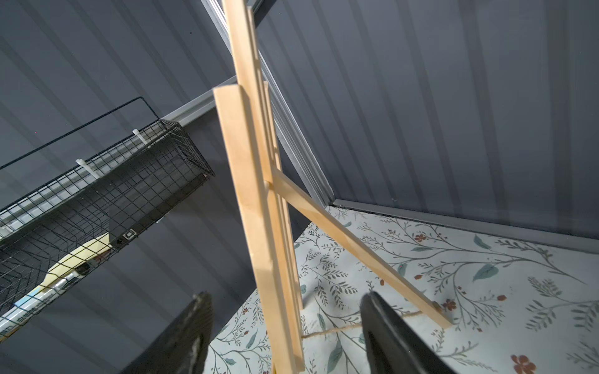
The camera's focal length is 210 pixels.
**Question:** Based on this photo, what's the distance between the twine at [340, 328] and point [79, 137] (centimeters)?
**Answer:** 50.6 cm

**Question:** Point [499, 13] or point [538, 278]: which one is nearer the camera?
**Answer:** point [499, 13]

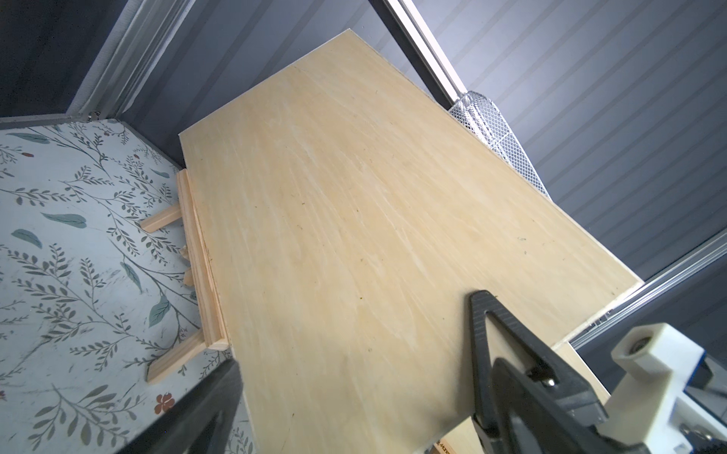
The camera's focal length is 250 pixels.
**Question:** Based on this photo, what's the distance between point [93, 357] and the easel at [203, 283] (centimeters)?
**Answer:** 10.0 cm

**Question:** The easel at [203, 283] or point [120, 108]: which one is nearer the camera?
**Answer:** the easel at [203, 283]

